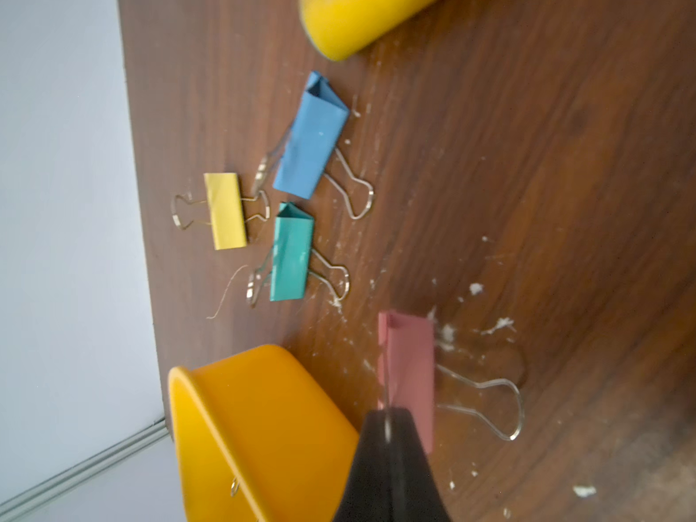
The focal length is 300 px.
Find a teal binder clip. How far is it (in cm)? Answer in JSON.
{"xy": [291, 249], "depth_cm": 17.6}
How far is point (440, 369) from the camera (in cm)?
13.4
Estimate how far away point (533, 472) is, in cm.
11.3
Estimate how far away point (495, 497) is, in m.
0.13
